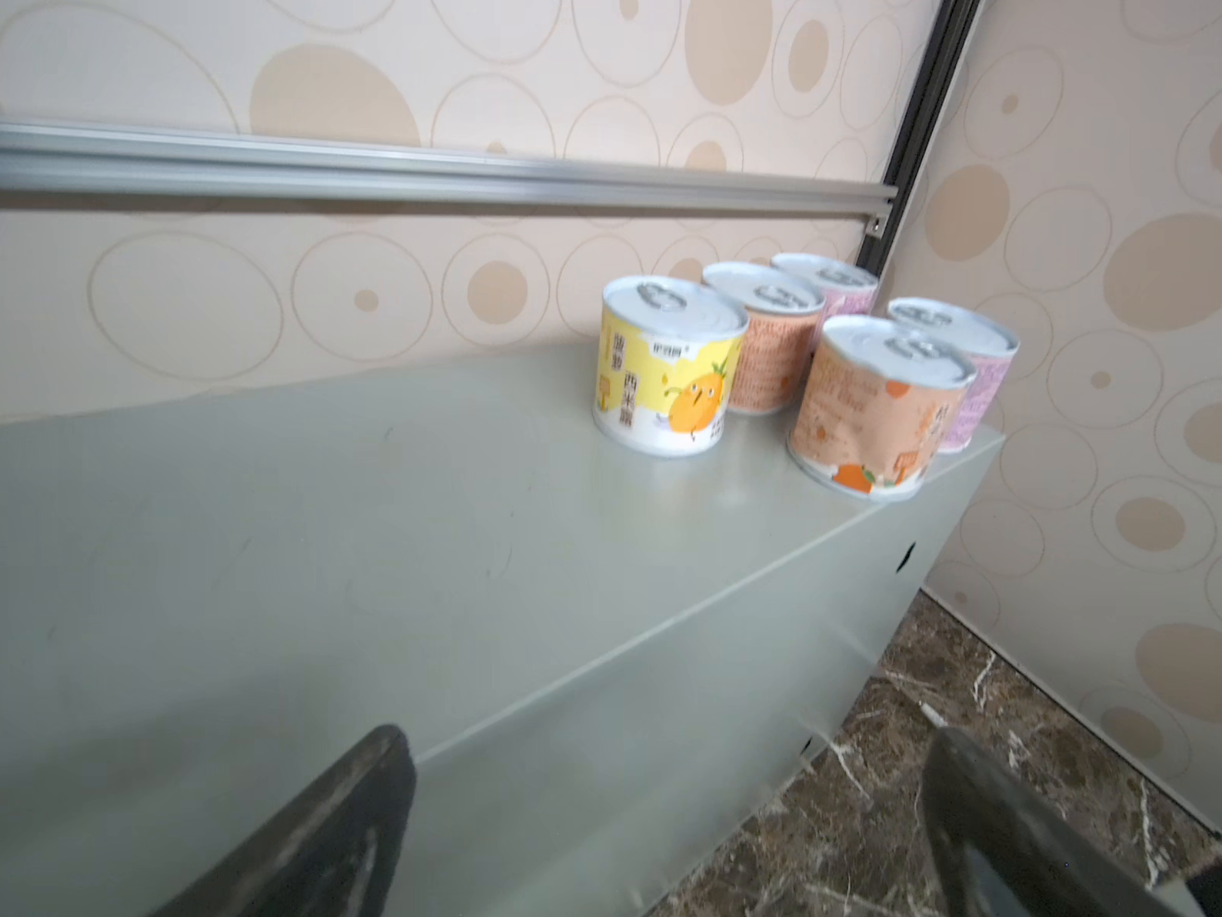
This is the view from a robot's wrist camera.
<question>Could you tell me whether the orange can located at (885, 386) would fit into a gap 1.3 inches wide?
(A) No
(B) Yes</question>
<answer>(A)</answer>
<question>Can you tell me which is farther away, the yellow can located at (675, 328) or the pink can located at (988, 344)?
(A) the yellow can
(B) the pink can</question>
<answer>(B)</answer>
